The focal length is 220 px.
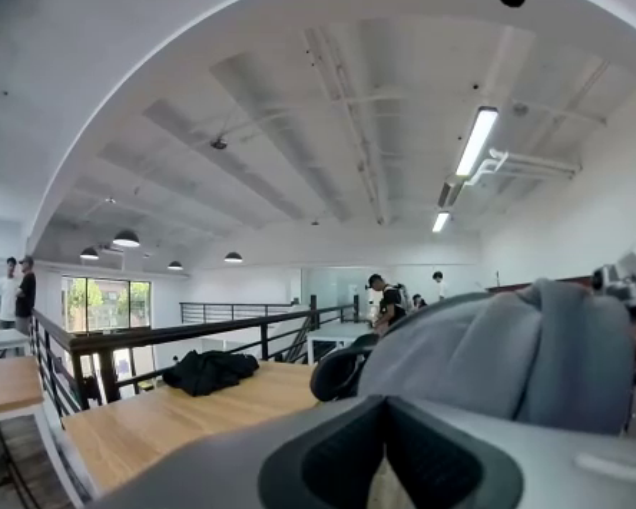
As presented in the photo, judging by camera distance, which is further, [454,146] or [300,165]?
[300,165]

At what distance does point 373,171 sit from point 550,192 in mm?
2992

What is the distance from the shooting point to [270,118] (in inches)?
91.84

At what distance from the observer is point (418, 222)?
18.322 ft

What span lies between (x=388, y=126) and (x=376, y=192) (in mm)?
1739

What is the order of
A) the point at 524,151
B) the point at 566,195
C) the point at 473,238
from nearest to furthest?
the point at 566,195 < the point at 524,151 < the point at 473,238

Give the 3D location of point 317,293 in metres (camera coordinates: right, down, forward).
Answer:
(-0.043, 1.157, 6.524)

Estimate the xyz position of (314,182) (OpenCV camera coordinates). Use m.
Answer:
(-0.110, -1.538, 4.715)

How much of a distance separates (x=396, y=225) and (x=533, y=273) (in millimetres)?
3773

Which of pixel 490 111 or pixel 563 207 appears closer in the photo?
pixel 490 111

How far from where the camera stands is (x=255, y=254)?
7290 millimetres

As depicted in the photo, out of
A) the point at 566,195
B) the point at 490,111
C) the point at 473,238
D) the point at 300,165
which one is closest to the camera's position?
the point at 490,111

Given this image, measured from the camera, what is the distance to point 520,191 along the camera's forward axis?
284.5cm

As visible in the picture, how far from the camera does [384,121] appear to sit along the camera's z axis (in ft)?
8.83

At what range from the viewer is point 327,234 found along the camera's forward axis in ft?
21.52

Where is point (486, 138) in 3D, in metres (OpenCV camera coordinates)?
(1.669, -1.333, 1.745)

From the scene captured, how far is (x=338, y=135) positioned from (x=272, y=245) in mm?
4527

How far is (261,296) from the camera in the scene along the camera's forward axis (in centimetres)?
701.6

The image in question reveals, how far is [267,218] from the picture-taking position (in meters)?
7.10

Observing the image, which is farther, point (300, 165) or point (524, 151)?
point (300, 165)

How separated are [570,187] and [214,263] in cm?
932.2

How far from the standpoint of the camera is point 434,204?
4.61 meters

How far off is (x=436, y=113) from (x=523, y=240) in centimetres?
283.3
